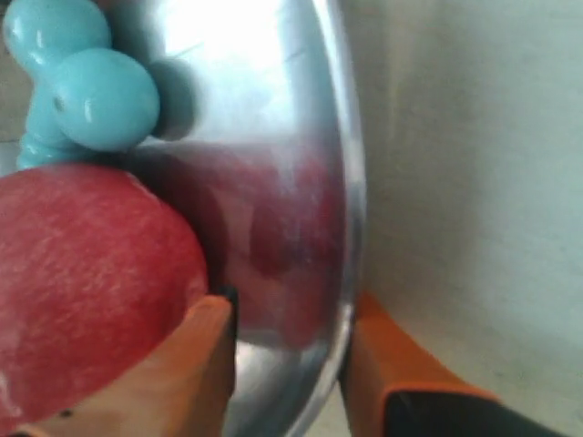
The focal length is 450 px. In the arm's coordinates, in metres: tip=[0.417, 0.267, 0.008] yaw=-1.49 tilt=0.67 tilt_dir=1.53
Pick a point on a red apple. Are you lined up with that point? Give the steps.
Red apple: at (83, 274)
Spot straight below the gripper: (288, 318)
Gap right in the image ≈ -0.033 m
Gap up in the image ≈ 0.017 m
Image right, in the arm's axes = (cos(yaw), sin(yaw)) = (cos(-1.49), sin(-1.49)) = (0.081, -0.997)
Image up, in the arm's axes = (-sin(yaw), cos(yaw)) = (0.997, 0.081)
Move = gap right · image right + gap up · image up = -0.033 · (0.081, -0.997) + 0.017 · (0.997, 0.081) = (0.014, 0.034) m
Goal = tip + move = (0.417, 0.267) + (0.014, 0.034) = (0.431, 0.301) m
Distance to move = √(0.014² + 0.034²) = 0.037 m
Lined up (within 0.02 m)? 0.037 ≥ 0.02, so no
